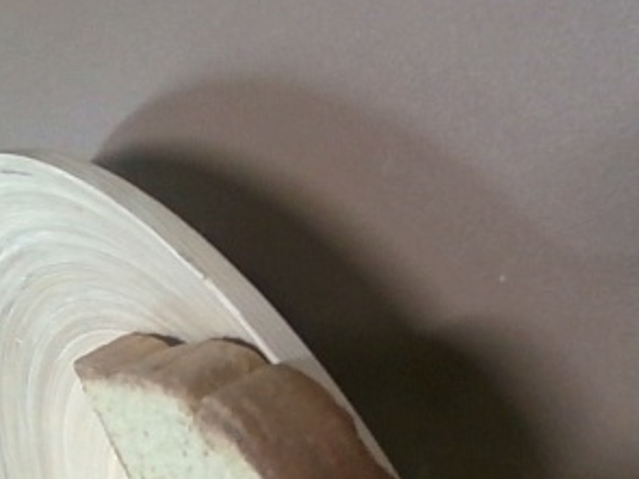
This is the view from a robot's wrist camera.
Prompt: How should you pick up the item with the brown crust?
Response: I should grip it gently by its sides so that I don't squash or tear it.

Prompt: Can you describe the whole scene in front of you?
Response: I see part of a pale, round plate or board with fine concentric rings, and a brown-crusted piece of bread resting on it at the bottom of the view. The plate sits on a plain greyish-brown surface. Dark, soft-edged shadows fall on the surface to the right of the plate.

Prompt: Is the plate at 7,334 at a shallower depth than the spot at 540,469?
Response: No.

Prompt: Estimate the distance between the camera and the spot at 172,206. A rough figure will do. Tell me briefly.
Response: Estimated at 25 cm.

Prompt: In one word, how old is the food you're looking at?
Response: Unknown

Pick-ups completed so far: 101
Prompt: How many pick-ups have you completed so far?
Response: I have completed 101 pick-ups so far.

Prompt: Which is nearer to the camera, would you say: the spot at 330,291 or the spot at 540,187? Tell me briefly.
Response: The spot at 540,187 is nearer the lens.

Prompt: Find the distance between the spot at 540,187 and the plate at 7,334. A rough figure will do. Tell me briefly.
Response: The distance is about 22 cm.

